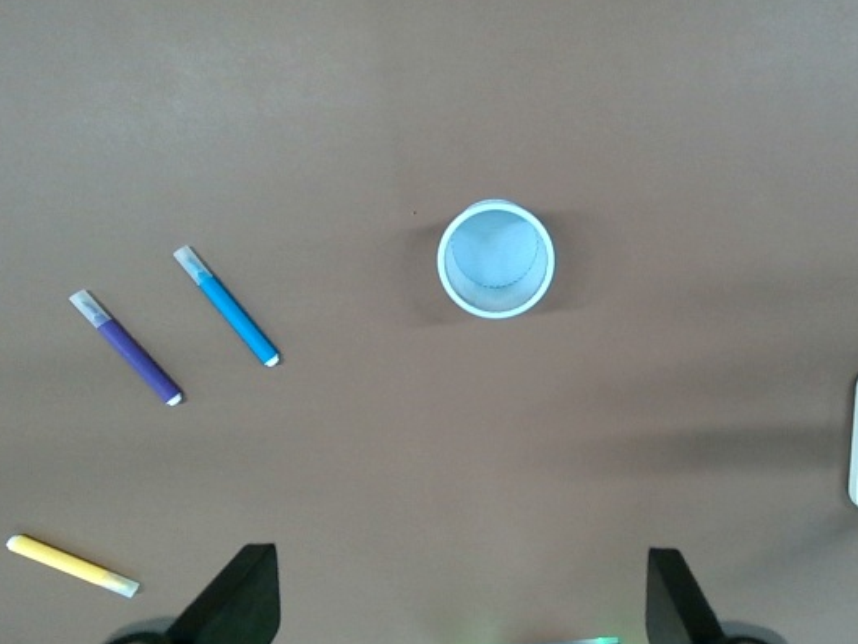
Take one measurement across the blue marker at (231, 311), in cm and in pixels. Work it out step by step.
Real span ~ 13.6 cm
Edge pixels: (179, 249), (276, 364)
Apparent span = sqrt((276 - 179)**2 + (364 - 249)**2) = 150 px
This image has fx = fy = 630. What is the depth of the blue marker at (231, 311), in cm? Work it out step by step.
Distance = focal length * real span / apparent span = 630 * 13.6 / 150 = 57.1 cm
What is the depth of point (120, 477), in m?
0.631
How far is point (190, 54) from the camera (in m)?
0.526
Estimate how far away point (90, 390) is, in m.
0.604
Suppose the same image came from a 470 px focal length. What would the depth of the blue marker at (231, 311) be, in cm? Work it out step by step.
Distance = focal length * real span / apparent span = 470 * 13.6 / 150 = 42.6 cm
